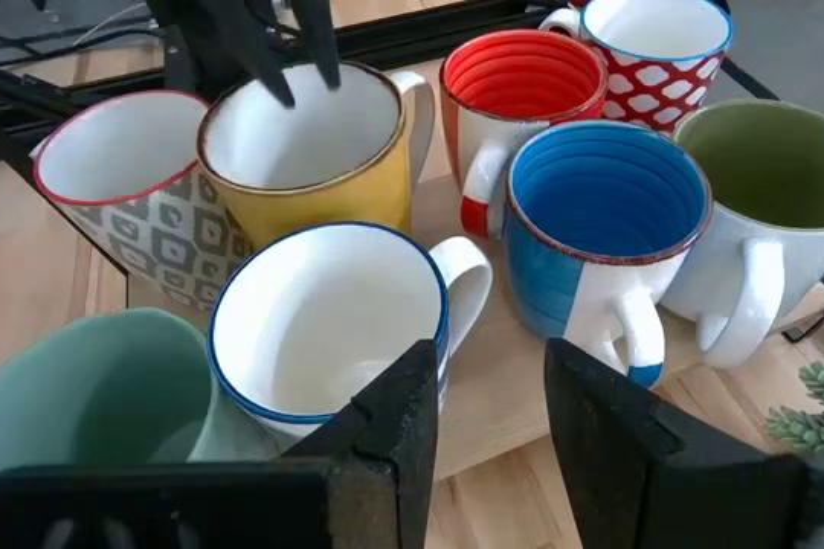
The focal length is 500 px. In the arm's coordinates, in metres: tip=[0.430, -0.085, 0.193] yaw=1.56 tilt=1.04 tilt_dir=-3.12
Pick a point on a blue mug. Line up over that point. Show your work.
Blue mug: pixel (608, 229)
Going straight down, the gripper lands at: (488, 548)
Offset right in the image ≈ 0.068 m
Offset up in the image ≈ 0.132 m
Image right, in the arm's axes = (cos(yaw), sin(yaw)) = (cos(1.56), sin(1.56)) = (0.011, 1.000)
Image up, in the arm's axes = (-sin(yaw), cos(yaw)) = (-1.000, 0.011)
Move = offset right * image right + offset up * image up = 0.068 * (0.011, 1.000) + 0.132 * (-1.000, 0.011) = (-0.131, 0.069) m
Goal = tip + move = (0.430, -0.085) + (-0.131, 0.069) = (0.299, -0.016) m
Distance to move = sqrt((-0.131)^2 + 0.069^2) = 0.148 m
Lined up already (within 0.02 m)? 0.148 >= 0.02, so no
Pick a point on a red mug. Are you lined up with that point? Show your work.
Red mug: pixel (524, 92)
Going straight down, the gripper lands at: (488, 548)
Offset right in the image ≈ 0.030 m
Offset up in the image ≈ 0.223 m
Image right, in the arm's axes = (cos(yaw), sin(yaw)) = (cos(1.56), sin(1.56)) = (0.011, 1.000)
Image up, in the arm's axes = (-sin(yaw), cos(yaw)) = (-1.000, 0.011)
Move = offset right * image right + offset up * image up = 0.030 * (0.011, 1.000) + 0.223 * (-1.000, 0.011) = (-0.223, 0.032) m
Goal = tip + move = (0.430, -0.085) + (-0.223, 0.032) = (0.207, -0.053) m
Distance to move = sqrt((-0.223)^2 + 0.032^2) = 0.225 m
Lined up (within 0.02 m)? 0.225 >= 0.02, so no
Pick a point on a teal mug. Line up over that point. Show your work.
Teal mug: pixel (58, 403)
Going straight down, the gripper lands at: (488, 548)
Offset right in the image ≈ -0.168 m
Offset up in the image ≈ 0.028 m
Image right, in the arm's axes = (cos(yaw), sin(yaw)) = (cos(1.56), sin(1.56)) = (0.011, 1.000)
Image up, in the arm's axes = (-sin(yaw), cos(yaw)) = (-1.000, 0.011)
Move = offset right * image right + offset up * image up = -0.168 * (0.011, 1.000) + 0.028 * (-1.000, 0.011) = (-0.030, -0.168) m
Goal = tip + move = (0.430, -0.085) + (-0.030, -0.168) = (0.400, -0.253) m
Distance to move = sqrt((-0.030)^2 + (-0.168)^2) = 0.171 m
Lined up already (within 0.02 m)? 0.171 >= 0.02, so no
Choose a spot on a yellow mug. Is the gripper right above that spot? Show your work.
Yellow mug: pixel (310, 145)
Going straight down, the gripper lands at: (488, 548)
Offset right in the image ≈ -0.087 m
Offset up in the image ≈ 0.161 m
Image right, in the arm's axes = (cos(yaw), sin(yaw)) = (cos(1.56), sin(1.56)) = (0.011, 1.000)
Image up, in the arm's axes = (-sin(yaw), cos(yaw)) = (-1.000, 0.011)
Move = offset right * image right + offset up * image up = -0.087 * (0.011, 1.000) + 0.161 * (-1.000, 0.011) = (-0.162, -0.085) m
Goal = tip + move = (0.430, -0.085) + (-0.162, -0.085) = (0.268, -0.170) m
Distance to move = sqrt((-0.162)^2 + (-0.085)^2) = 0.183 m
Lined up (within 0.02 m)? 0.183 >= 0.02, so no
